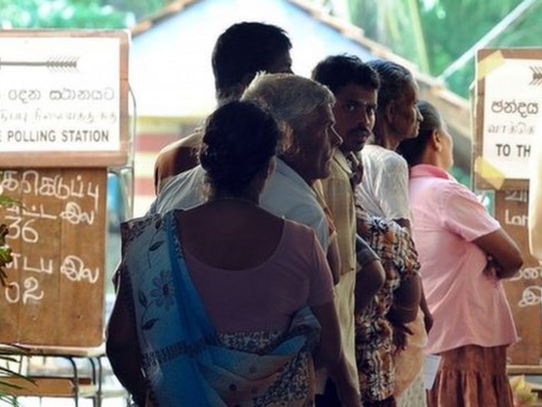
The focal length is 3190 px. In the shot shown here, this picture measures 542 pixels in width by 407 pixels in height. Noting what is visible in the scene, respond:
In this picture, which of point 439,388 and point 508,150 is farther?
point 508,150

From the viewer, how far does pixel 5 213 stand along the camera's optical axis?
13.4 m

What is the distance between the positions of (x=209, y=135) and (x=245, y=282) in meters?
0.35

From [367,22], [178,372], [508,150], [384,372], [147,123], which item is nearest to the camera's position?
[178,372]

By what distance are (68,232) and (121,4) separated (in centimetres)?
2627

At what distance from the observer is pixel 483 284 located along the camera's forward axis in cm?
1138

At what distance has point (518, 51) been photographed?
13516 mm

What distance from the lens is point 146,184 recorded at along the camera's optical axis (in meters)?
26.3

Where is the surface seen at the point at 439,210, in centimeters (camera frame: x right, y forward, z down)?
(59, 1115, 2)

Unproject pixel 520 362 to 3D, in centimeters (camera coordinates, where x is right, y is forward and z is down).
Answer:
(105, 1348, 67)

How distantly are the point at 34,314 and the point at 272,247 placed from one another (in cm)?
616

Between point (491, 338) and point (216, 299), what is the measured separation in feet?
14.3

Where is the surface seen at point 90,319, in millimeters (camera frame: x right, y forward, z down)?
(-744, 13166, 476)

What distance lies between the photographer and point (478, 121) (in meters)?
13.5

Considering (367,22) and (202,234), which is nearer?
(202,234)

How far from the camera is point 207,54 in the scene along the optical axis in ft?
70.8

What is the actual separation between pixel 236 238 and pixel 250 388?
1.11ft

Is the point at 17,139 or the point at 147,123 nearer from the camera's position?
the point at 17,139

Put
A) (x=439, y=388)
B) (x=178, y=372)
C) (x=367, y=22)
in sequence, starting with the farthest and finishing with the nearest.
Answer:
(x=367, y=22)
(x=439, y=388)
(x=178, y=372)

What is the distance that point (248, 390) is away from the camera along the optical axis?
7.16 metres

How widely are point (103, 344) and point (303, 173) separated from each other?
552 centimetres

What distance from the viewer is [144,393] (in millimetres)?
7362

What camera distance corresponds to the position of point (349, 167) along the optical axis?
8.79 meters
